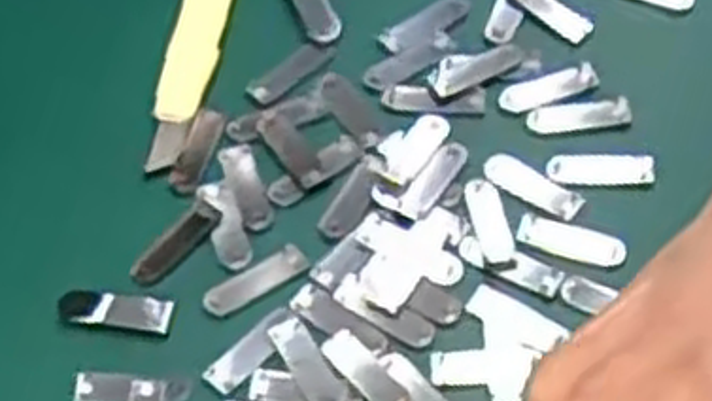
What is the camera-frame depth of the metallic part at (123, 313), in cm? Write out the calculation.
Edge pixels: (57, 304), (172, 319)
Actual size parallel to the image plane ≈ 2.9 cm
Size in the image = √((172 - 57)² + (319 - 304)²) = 116 px
Focal length ≈ 1310 px
Distance = focal length · actual size / size in the image = 1310 · 2.9 / 116 = 32.8 cm
